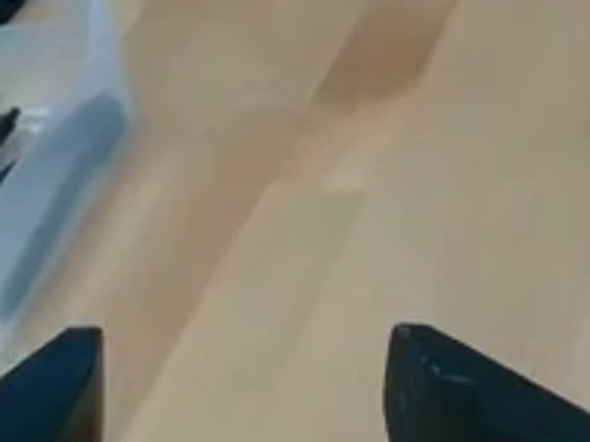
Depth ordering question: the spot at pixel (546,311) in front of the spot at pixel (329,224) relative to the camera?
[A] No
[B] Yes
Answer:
B
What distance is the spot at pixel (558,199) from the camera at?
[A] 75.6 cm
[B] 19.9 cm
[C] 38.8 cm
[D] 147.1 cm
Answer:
C
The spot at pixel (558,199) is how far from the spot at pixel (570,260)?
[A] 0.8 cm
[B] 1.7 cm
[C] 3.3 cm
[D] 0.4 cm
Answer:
C
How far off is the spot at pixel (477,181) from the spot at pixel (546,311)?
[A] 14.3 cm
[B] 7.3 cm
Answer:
B
